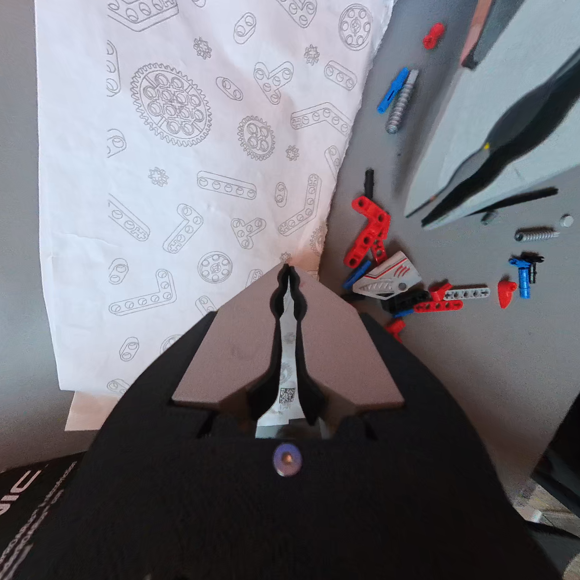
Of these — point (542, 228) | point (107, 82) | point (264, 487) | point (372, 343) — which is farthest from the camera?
point (542, 228)

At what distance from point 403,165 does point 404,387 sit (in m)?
0.14

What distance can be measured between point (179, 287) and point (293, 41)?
0.450ft

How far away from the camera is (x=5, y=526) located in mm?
116

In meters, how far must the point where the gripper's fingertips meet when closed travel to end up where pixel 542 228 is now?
0.19

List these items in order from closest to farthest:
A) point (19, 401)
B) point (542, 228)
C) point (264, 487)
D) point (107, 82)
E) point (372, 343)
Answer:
point (264, 487), point (372, 343), point (107, 82), point (19, 401), point (542, 228)

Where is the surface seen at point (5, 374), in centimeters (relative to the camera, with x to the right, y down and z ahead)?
(-16.2, 4.8, 13.9)

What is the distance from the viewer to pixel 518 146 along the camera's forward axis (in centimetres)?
10.4

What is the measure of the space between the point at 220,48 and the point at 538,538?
0.60m

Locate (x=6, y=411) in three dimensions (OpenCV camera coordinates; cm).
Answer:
(-16.7, 7.1, 14.3)

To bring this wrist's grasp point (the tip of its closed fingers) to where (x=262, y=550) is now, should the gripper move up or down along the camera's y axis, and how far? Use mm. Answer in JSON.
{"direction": "down", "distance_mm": 57}

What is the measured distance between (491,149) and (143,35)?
6.68 inches

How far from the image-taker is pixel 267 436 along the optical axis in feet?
0.59

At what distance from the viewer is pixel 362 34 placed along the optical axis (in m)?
0.13

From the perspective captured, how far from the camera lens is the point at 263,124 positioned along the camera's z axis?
0.412ft

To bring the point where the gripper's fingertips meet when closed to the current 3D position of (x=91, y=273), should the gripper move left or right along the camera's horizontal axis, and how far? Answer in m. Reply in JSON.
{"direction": "left", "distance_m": 0.100}

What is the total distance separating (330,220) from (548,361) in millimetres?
231

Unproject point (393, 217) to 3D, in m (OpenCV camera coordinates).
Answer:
(0.068, -0.048, 0.159)

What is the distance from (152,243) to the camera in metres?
0.13

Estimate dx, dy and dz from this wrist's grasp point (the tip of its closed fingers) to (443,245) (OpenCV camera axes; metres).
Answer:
(0.108, -0.016, 0.018)

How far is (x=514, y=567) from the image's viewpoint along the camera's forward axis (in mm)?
38

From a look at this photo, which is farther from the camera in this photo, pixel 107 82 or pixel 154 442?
pixel 107 82

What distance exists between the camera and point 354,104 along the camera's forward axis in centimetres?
13.8

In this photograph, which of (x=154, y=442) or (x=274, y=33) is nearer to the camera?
(x=154, y=442)

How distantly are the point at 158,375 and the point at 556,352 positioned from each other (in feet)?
1.00

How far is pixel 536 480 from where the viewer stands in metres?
0.32

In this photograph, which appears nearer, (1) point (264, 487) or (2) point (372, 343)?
(1) point (264, 487)
